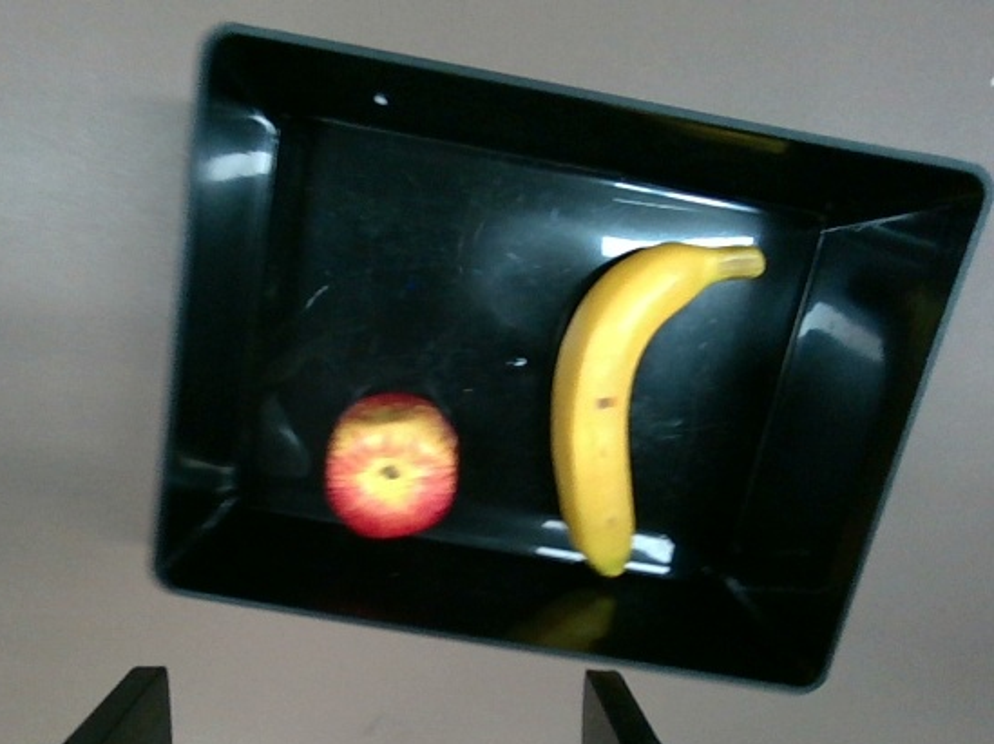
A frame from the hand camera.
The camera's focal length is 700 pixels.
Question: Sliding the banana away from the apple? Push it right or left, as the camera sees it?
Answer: Right.

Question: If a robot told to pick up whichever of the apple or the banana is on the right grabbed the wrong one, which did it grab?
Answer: The apple.

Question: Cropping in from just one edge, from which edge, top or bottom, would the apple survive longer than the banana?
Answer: Top.

